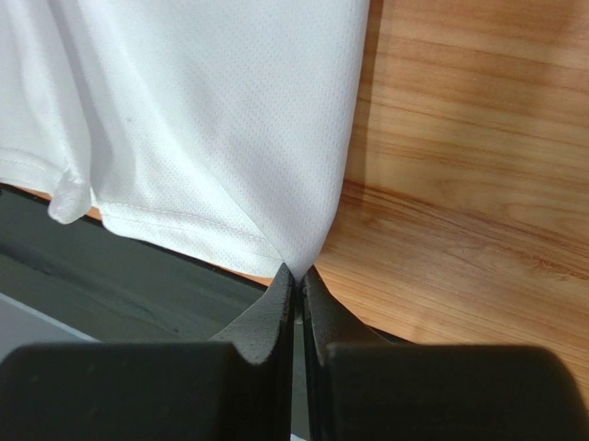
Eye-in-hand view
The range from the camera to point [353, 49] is 10.7 cm.
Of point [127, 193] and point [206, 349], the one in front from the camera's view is point [206, 349].
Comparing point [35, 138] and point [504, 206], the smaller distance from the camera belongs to point [504, 206].
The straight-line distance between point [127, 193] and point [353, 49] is 11.3 cm.
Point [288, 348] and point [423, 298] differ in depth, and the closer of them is point [288, 348].
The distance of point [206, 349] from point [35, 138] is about 18.7 cm.
